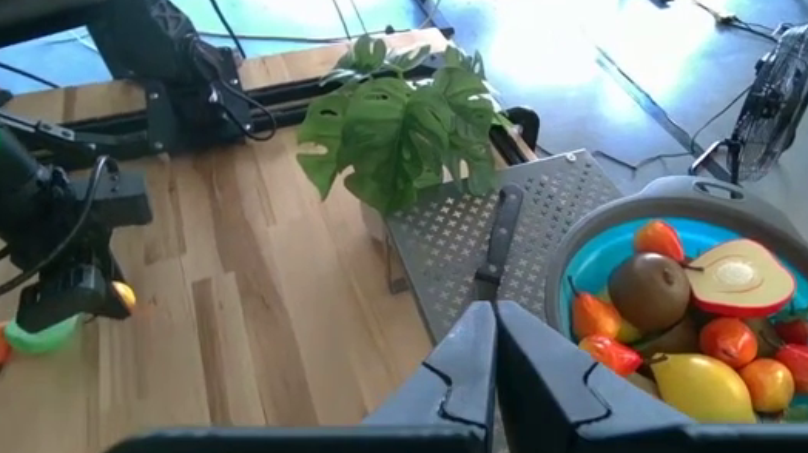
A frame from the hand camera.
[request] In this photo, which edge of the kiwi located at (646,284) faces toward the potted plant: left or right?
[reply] left
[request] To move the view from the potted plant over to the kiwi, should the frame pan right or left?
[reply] right
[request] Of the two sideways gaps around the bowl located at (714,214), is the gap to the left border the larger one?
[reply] yes
